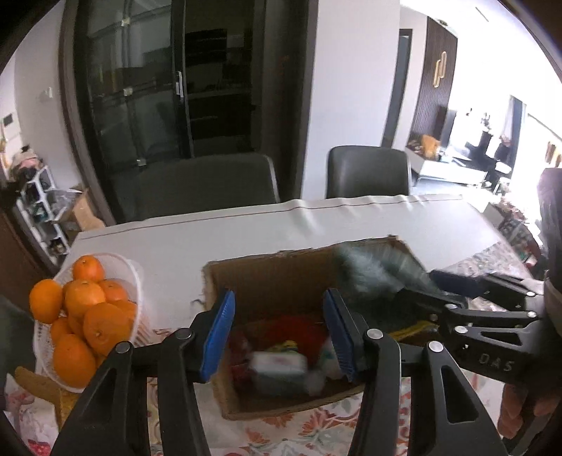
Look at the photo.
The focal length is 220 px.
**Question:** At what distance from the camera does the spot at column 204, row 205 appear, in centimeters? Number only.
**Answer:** 51.2

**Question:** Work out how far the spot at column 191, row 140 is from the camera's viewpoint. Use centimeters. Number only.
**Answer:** 119.1

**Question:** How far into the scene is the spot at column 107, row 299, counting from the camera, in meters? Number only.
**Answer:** 0.246

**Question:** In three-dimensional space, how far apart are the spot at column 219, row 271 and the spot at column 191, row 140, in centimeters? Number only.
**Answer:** 127.9

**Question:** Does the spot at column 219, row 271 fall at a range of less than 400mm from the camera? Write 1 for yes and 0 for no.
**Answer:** 1

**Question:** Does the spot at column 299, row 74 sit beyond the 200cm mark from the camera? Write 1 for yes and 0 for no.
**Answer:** 0

